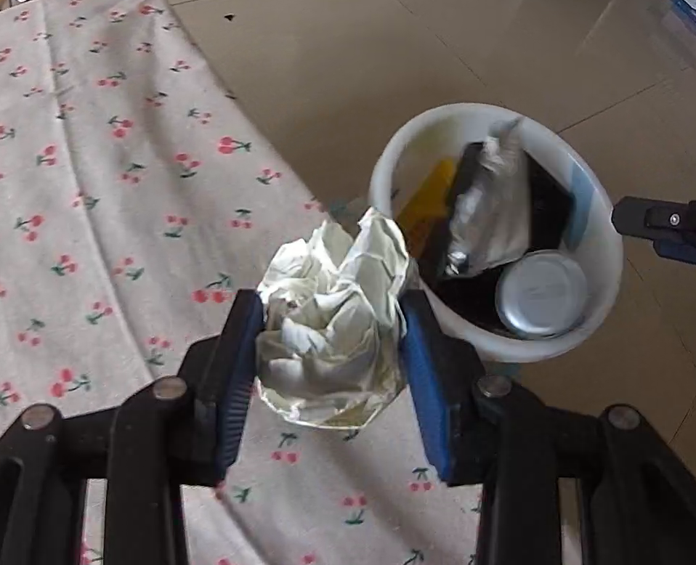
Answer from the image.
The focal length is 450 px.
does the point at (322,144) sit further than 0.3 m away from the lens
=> yes
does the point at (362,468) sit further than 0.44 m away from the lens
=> no
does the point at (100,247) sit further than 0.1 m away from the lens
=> yes
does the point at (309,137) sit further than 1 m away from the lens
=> no
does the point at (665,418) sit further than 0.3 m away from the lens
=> yes
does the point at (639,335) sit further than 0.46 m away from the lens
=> yes
